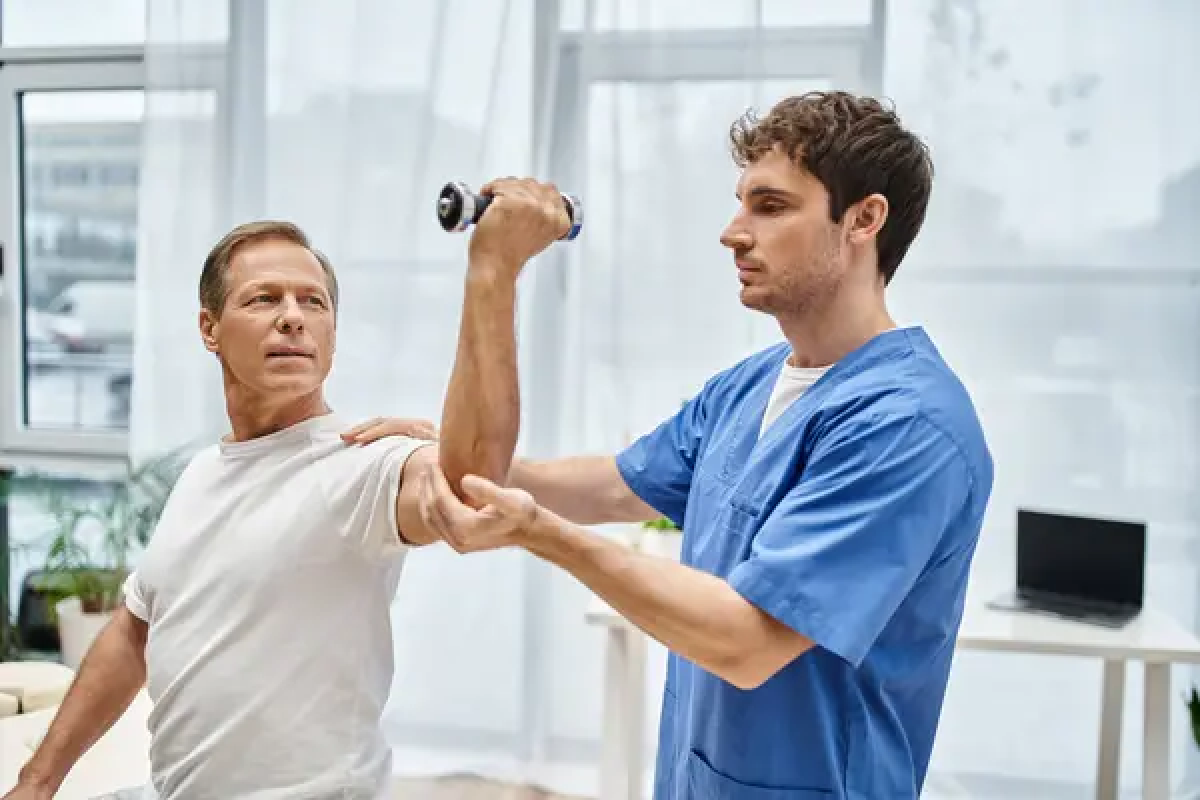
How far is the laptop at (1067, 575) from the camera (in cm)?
250.0
